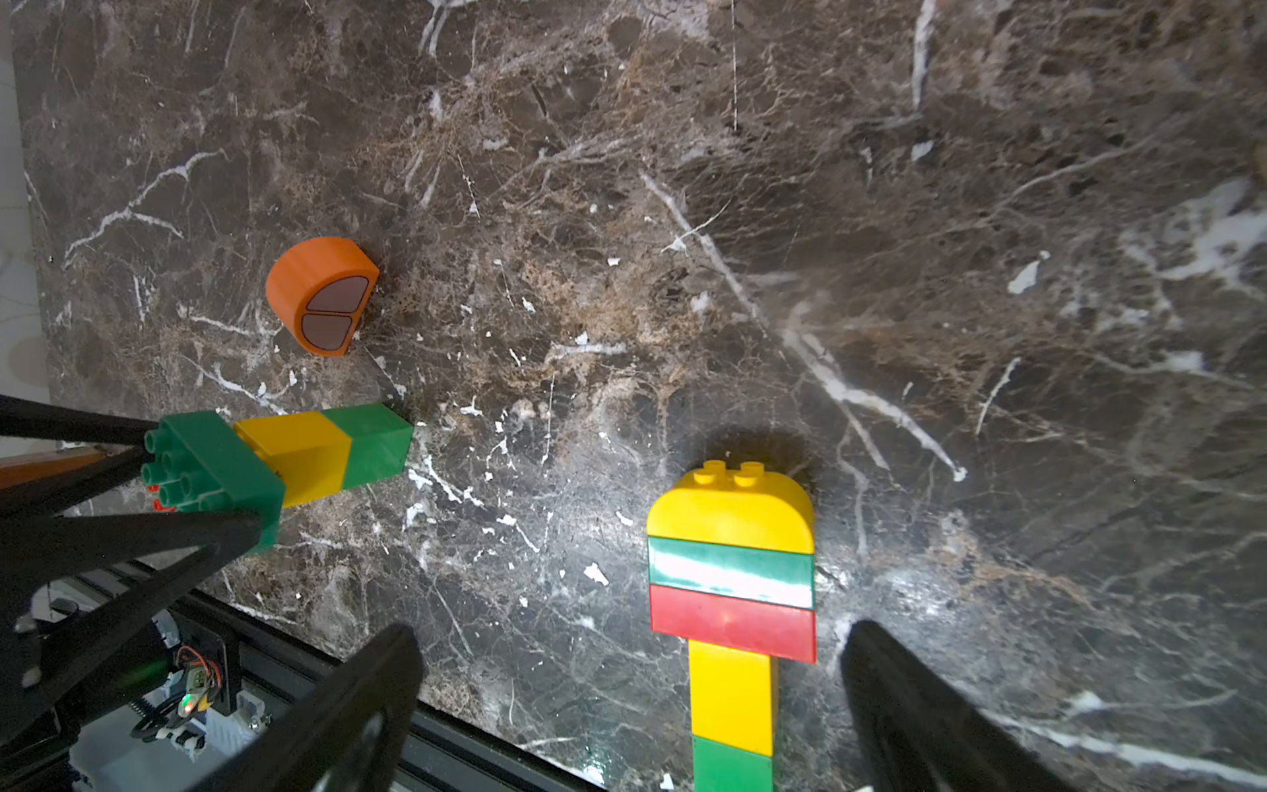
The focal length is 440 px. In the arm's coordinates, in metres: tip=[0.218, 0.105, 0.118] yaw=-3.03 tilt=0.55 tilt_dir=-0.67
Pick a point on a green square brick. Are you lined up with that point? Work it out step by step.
Green square brick: pixel (380, 433)
Spot straight below the gripper: (718, 520)
Gap right in the image ≈ -0.197 m
Gap up in the image ≈ 0.014 m
Image right, in the arm's axes = (cos(yaw), sin(yaw)) = (cos(-3.03), sin(-3.03)) = (-0.994, -0.111)
Image up, in the arm's axes = (-sin(yaw), cos(yaw)) = (0.111, -0.994)
Move = gap right × image right + gap up × image up = -0.197 × (-0.994, -0.111) + 0.014 × (0.111, -0.994) = (0.197, 0.008) m
Goal = tip + move = (0.218, 0.105) + (0.197, 0.008) = (0.415, 0.113) m
Length of the move = √(0.197² + 0.008²) = 0.197 m
Lined up (within 0.02 m)? 0.197 ≥ 0.02, so no
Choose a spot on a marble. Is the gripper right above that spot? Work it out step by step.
Marble: pixel (873, 245)
Spot straight below the gripper: (718, 520)
Gap right in the image ≈ 0.049 m
Gap up in the image ≈ 0.097 m
Image right, in the arm's axes = (cos(yaw), sin(yaw)) = (cos(-3.03), sin(-3.03)) = (-0.994, -0.111)
Image up, in the arm's axes = (-sin(yaw), cos(yaw)) = (0.111, -0.994)
Move = gap right × image right + gap up × image up = 0.049 × (-0.994, -0.111) + 0.097 × (0.111, -0.994) = (-0.038, -0.102) m
Goal = tip + move = (0.218, 0.105) + (-0.038, -0.102) = (0.180, 0.003) m
Length of the move = √((-0.038)² + (-0.102)²) = 0.109 m
Lined up (within 0.02 m)? 0.109 ≥ 0.02, so no
